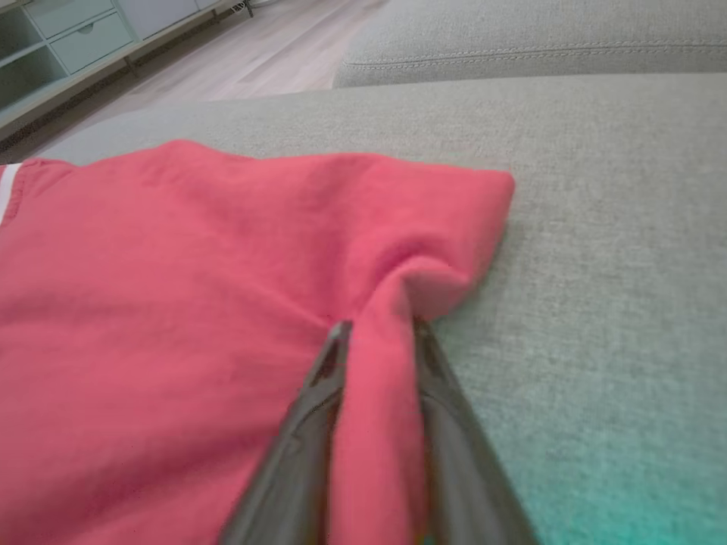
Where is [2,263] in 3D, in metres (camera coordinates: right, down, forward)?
(-0.117, -0.003, 0.121)

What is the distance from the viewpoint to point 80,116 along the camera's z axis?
75.14 inches

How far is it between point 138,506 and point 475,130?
0.19 meters

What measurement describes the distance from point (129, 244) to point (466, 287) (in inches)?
3.98

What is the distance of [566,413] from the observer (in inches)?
3.06

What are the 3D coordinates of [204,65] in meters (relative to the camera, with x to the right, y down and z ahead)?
(-0.824, -1.075, 2.034)

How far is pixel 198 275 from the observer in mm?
105

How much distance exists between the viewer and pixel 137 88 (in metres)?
2.04

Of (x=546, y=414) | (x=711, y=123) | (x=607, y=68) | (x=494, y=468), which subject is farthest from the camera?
(x=607, y=68)

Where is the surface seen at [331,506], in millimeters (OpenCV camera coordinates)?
(-5, 40, 60)

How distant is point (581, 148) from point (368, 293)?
112 millimetres

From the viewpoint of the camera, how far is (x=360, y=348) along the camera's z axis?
81 mm

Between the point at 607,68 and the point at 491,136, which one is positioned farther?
the point at 607,68

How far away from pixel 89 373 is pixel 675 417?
132 millimetres

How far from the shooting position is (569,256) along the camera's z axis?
10.8 centimetres

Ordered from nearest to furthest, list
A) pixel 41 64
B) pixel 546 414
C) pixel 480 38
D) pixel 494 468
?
pixel 494 468
pixel 546 414
pixel 480 38
pixel 41 64

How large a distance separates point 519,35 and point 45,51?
2197 millimetres

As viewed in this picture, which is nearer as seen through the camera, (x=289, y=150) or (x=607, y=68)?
(x=289, y=150)

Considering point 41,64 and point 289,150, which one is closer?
point 289,150

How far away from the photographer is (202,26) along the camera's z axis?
2.49 metres

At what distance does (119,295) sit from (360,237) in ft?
0.22

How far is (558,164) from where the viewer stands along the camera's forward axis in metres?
0.14

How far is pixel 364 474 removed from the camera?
0.203ft
